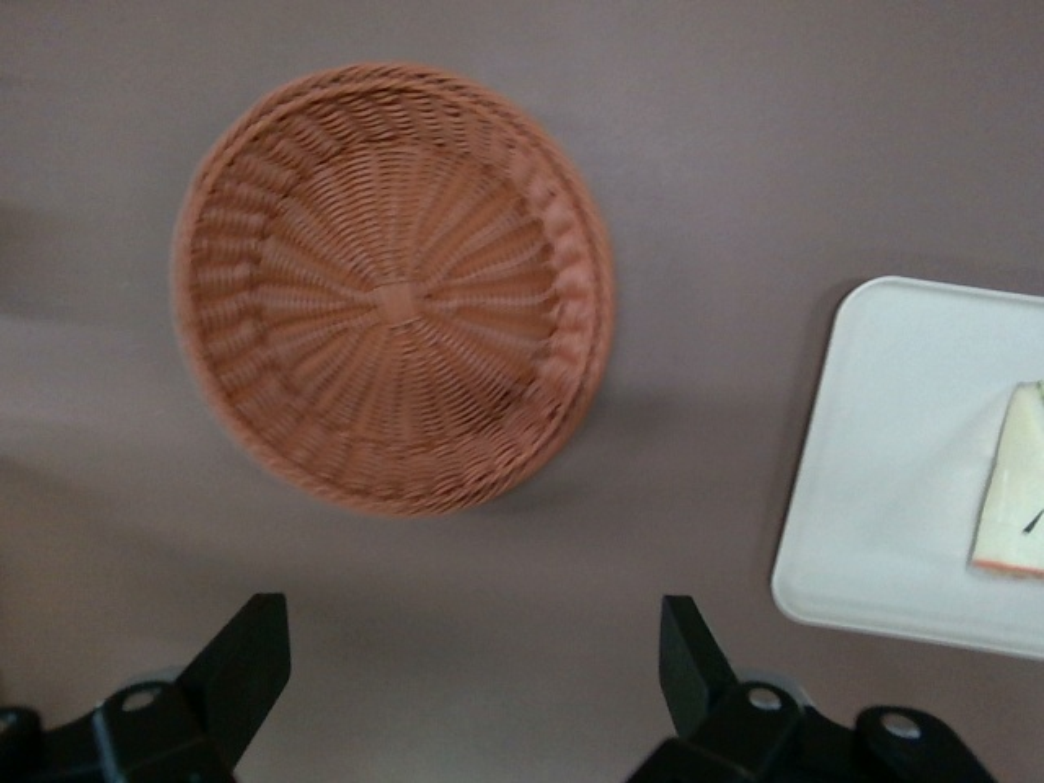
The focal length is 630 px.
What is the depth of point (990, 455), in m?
0.462
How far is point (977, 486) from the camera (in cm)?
46.8
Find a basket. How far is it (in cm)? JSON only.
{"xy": [393, 268], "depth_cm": 44.3}
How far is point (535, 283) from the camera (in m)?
0.445
